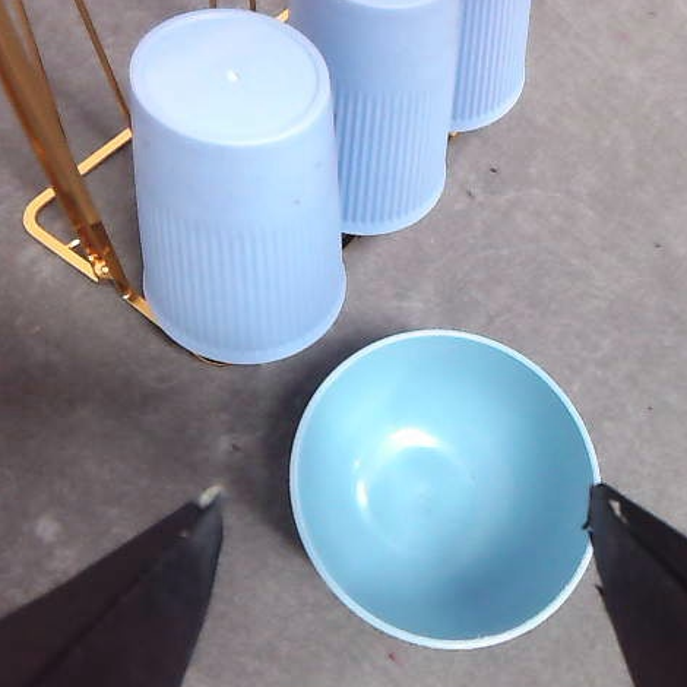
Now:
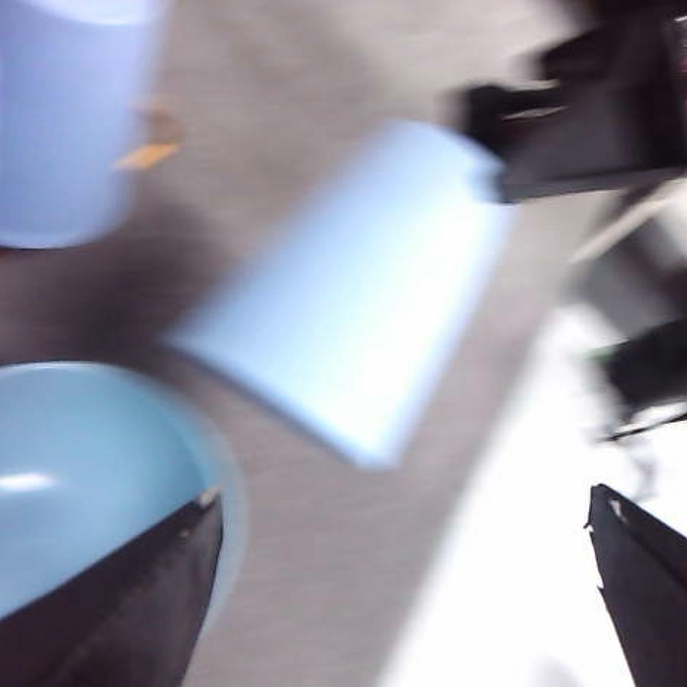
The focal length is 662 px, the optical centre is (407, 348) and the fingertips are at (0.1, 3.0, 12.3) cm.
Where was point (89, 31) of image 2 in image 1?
[405, 17]
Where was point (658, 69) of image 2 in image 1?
out of view
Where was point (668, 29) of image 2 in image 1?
out of view
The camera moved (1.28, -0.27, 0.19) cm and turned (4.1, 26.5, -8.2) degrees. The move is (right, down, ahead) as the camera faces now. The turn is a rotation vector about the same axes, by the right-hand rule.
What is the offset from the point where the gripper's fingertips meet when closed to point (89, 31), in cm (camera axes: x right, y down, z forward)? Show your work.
Match in image 1: (405, 17)
Lens distortion: small
Corrected for the turn = (405, 17) rotated by (-4.1, -26.5, 8.2) degrees = (132, 26)
Disparity in x = 132 - 89 = 43 px
Pixels from centre = 132 - 407 = -275 px
Depth = (focal length × move right - pixels from centre × move ahead) / disparity = (662 × 1.28 - (-275) × 0.19) / 43 = (847.36 - (-52.25)) / 43 = 899.61 / 43 = 20.9 cm
Right of the camera = (x - centre x) × depth / focal length = (89 - 407) × 20.9 / 662 = -10.0 cm
Down from the camera = (y - centre y) × depth / focal length = (31 - 348) × 20.9 / 662 = -10.0 cm
From the fingertips = (right, down, depth) - fingertips = (-10.0, -10.0, 20.9) - (0.1, 3.0, 12.3) = (-10.1, -13.0, 8.6) cm
Between the fingers? no
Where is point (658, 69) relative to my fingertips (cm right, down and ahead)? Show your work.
Match in image 1: out of view, so can't triangulate
Estimated depth ≈ 23.5 cm
Right of the camera ≈ 8.8 cm
Down from the camera ≈ -9.8 cm
From the fingertips = (right, down, depth) - fingertips = (8.8, -9.8, 23.5) - (0.1, 3.0, 12.3) = (8.7, -12.8, 11.2) cm
Between the fingers? no
